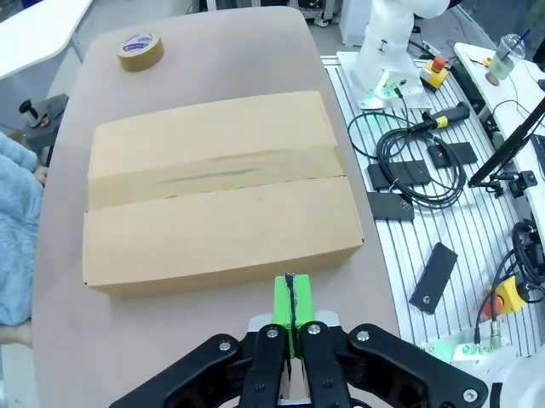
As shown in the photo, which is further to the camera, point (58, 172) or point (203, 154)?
point (58, 172)

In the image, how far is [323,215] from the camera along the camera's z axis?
0.369m

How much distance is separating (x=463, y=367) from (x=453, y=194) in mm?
387

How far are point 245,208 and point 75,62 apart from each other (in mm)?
2462

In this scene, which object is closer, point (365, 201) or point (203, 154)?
point (203, 154)

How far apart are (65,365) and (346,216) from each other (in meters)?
0.483

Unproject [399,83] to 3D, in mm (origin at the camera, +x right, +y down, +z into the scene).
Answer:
(349, -335, 739)

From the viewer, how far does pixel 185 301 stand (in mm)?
421

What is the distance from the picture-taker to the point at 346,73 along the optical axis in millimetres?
817

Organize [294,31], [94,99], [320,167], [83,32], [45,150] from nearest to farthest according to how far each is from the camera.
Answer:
[320,167]
[94,99]
[294,31]
[45,150]
[83,32]

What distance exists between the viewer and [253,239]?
0.357 metres

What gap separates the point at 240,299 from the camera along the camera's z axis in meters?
0.425

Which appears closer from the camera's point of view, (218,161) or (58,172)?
(218,161)

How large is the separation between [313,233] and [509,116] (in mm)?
809

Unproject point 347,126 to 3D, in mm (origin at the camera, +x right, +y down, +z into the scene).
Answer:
(194, -204, 742)

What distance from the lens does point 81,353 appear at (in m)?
0.378

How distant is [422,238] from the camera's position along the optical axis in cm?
62.2

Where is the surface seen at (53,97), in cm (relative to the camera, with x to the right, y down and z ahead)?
(-112.7, -57.0, 124.2)

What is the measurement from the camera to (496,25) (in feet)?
6.953

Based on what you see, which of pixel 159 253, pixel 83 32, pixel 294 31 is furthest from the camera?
pixel 83 32

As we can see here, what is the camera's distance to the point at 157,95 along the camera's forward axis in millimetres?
584

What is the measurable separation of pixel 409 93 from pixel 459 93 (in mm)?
228

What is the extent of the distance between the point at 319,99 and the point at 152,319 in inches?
16.16
